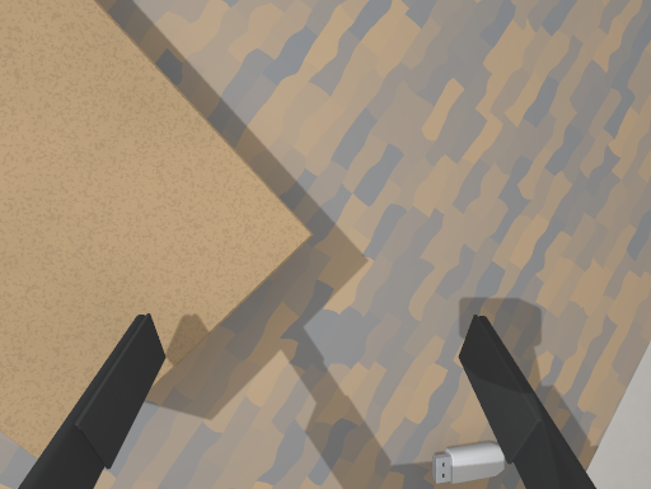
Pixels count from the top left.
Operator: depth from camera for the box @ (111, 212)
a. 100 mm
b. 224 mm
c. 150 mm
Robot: a. 100 mm
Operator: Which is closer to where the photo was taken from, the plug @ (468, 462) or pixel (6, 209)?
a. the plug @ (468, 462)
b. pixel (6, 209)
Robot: b. pixel (6, 209)
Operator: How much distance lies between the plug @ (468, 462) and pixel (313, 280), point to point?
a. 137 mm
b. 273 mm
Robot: a. 137 mm
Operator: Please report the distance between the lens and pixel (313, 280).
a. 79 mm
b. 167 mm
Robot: b. 167 mm
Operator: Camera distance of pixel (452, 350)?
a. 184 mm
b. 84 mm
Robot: a. 184 mm
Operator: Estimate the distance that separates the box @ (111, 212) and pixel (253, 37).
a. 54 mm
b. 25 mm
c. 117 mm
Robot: c. 117 mm
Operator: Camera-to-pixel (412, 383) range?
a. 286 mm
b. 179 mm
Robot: b. 179 mm
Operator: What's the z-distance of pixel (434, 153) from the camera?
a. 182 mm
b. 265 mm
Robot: a. 182 mm
